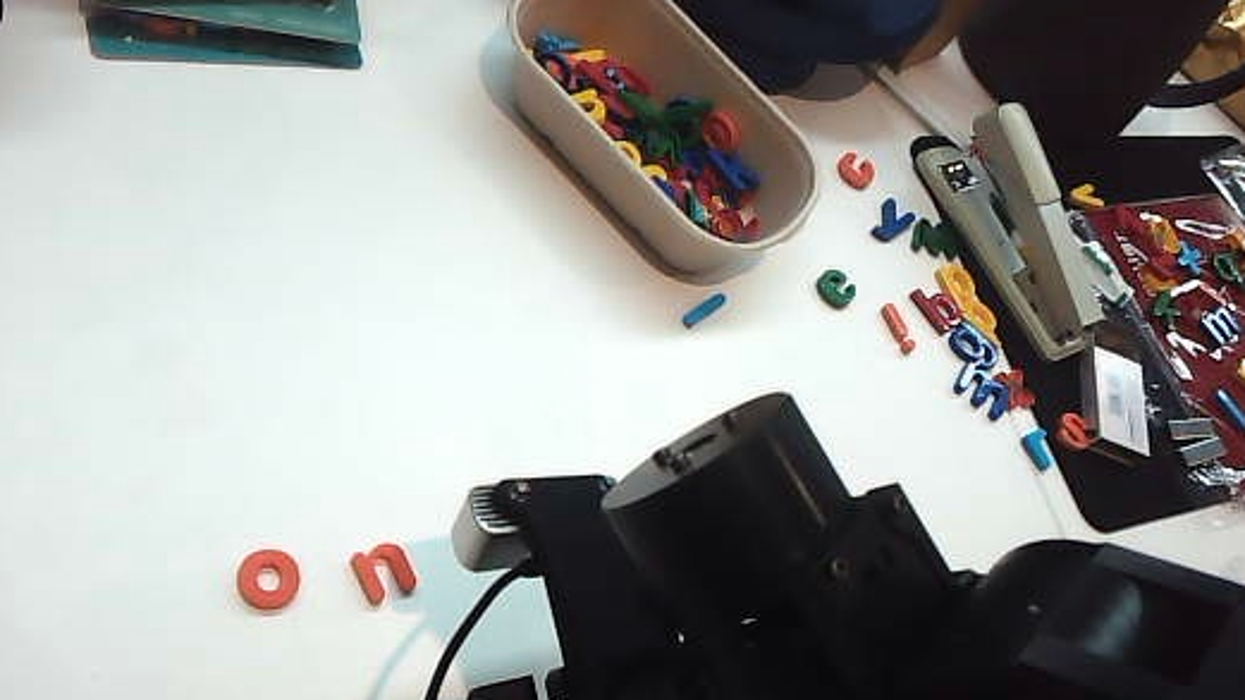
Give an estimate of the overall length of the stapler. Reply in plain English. It comes to about 15.0 centimetres.
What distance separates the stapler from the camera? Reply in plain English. I'd say 70.0 centimetres.
